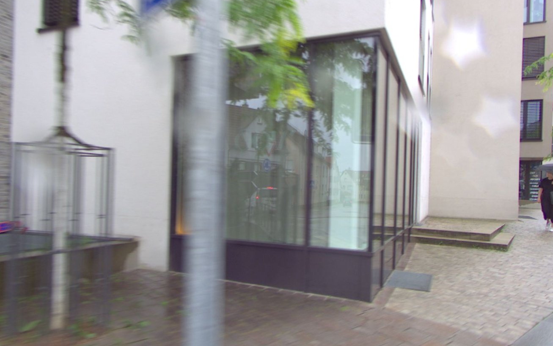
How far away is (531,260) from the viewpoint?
8.24 m

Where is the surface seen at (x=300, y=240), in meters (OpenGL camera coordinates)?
(0.33, -0.93, -6.02)

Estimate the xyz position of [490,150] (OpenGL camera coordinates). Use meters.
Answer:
(7.57, 0.75, -15.46)

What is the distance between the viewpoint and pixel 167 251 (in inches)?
251

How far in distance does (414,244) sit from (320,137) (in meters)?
4.83

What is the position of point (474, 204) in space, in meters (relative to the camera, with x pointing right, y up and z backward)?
(7.10, -1.10, -15.54)

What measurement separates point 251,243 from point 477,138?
1249 centimetres

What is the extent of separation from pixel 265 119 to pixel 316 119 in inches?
30.9

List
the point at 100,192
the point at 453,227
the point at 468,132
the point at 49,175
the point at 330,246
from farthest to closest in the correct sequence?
the point at 468,132 > the point at 453,227 > the point at 100,192 > the point at 330,246 > the point at 49,175

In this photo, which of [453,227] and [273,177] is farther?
[453,227]

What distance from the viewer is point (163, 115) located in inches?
255

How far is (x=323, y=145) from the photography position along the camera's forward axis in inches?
236

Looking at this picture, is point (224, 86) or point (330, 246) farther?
point (330, 246)

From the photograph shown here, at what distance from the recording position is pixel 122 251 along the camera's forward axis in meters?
6.16

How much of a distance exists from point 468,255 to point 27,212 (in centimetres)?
785

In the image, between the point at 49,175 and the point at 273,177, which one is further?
the point at 273,177

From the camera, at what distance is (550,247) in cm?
973

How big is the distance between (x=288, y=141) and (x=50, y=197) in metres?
3.53

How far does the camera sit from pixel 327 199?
5941 millimetres

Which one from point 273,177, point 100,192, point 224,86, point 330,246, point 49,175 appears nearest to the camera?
point 224,86

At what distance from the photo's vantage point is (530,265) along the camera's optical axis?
25.4ft

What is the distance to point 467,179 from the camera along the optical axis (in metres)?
15.7

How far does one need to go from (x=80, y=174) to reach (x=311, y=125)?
4172mm
